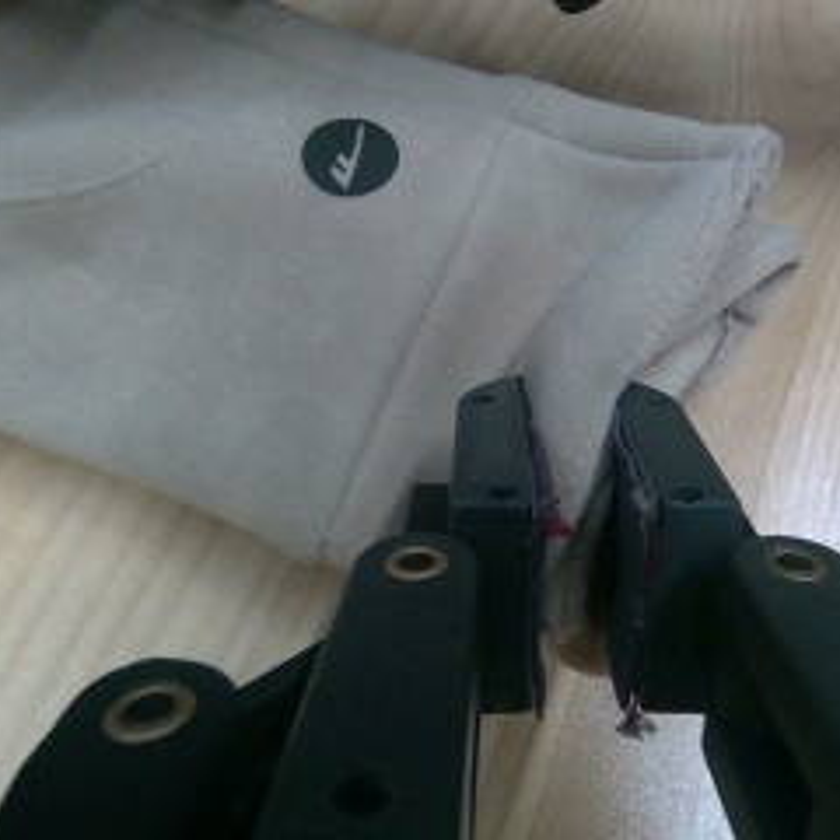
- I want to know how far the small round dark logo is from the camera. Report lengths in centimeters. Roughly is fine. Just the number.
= 14
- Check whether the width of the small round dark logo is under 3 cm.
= Yes.
